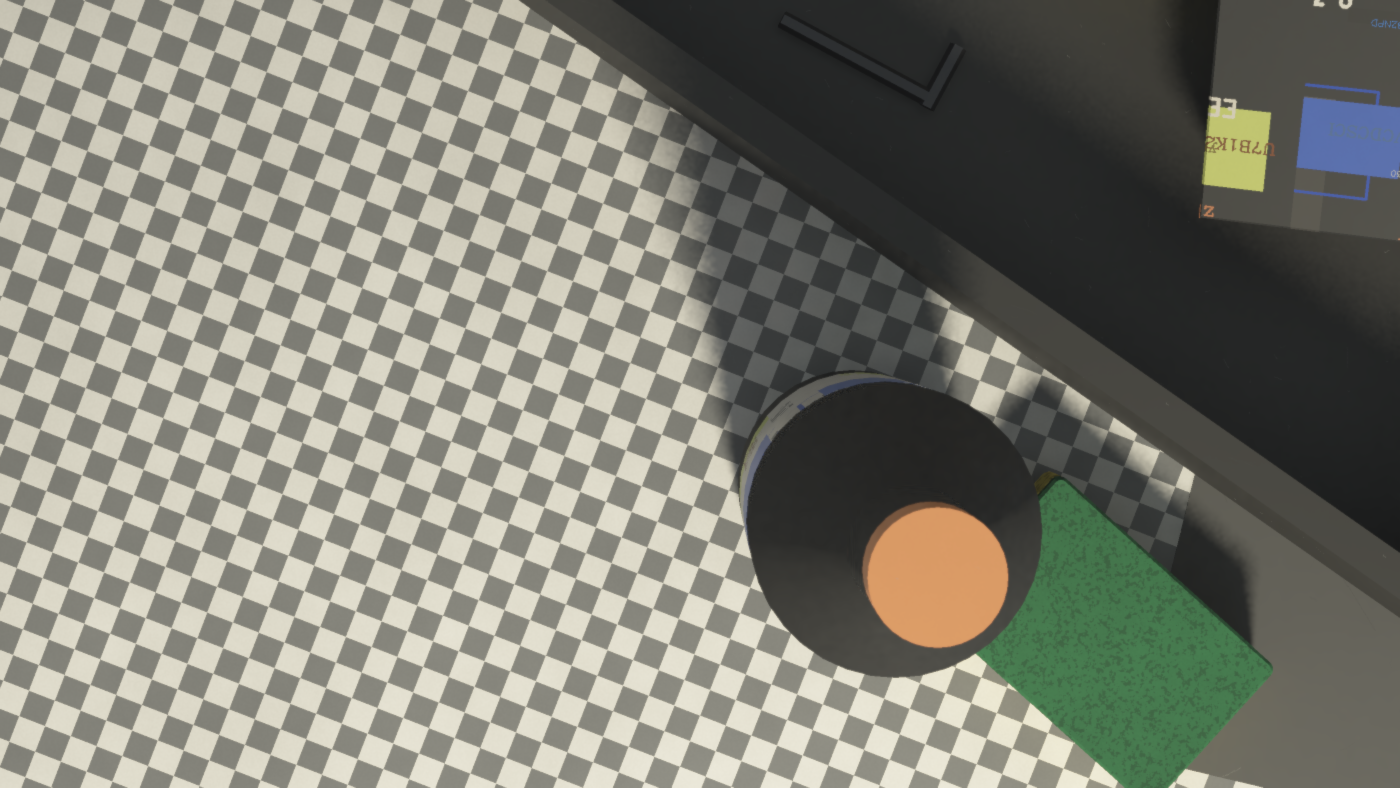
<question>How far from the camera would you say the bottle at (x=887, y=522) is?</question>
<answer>55.0 cm</answer>
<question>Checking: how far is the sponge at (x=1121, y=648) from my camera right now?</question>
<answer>81.3 cm</answer>
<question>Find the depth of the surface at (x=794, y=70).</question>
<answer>83.4 cm</answer>
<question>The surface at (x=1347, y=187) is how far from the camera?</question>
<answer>77.4 cm</answer>
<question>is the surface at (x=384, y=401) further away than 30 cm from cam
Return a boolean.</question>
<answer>True</answer>
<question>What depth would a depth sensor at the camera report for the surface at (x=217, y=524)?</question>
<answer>84.2 cm</answer>
